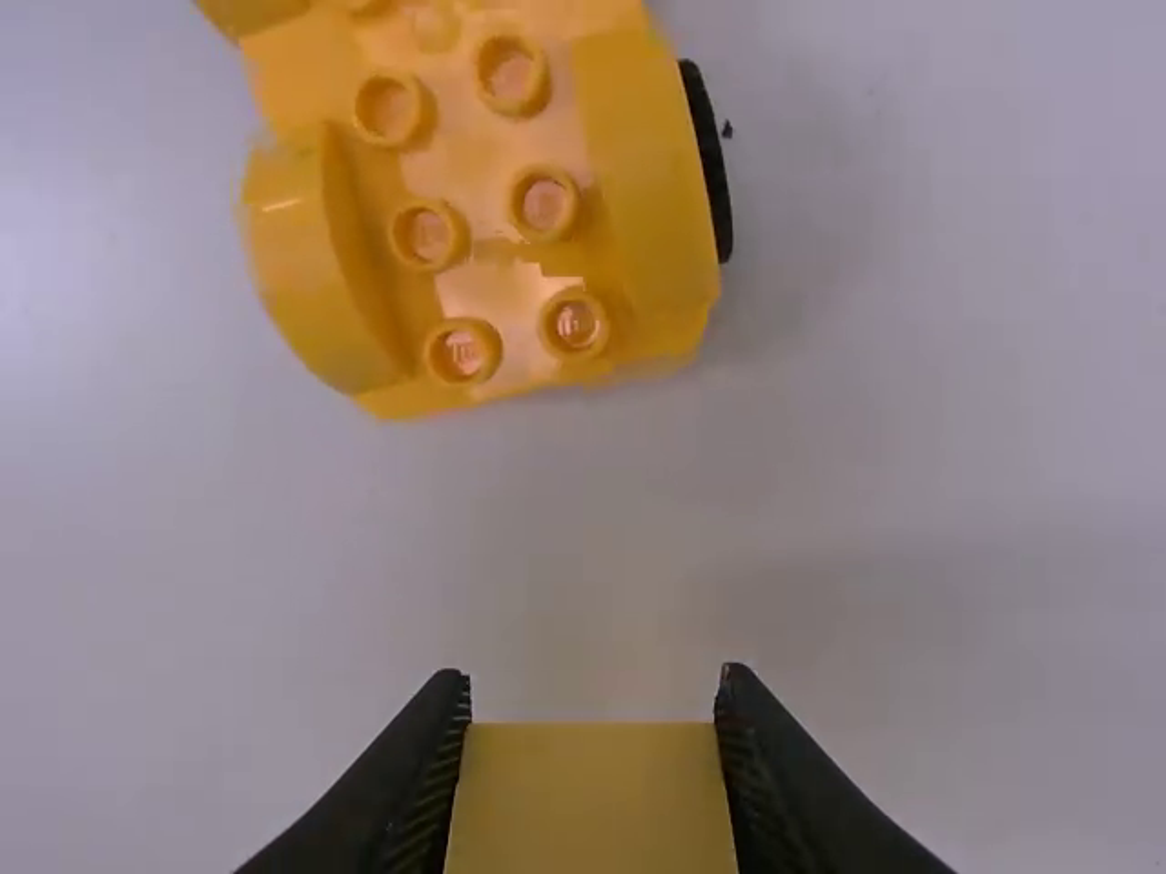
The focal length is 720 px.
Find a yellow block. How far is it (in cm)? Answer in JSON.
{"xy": [593, 802], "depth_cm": 8.2}
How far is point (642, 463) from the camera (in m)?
0.118
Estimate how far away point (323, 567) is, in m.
0.129
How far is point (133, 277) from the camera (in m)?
0.119
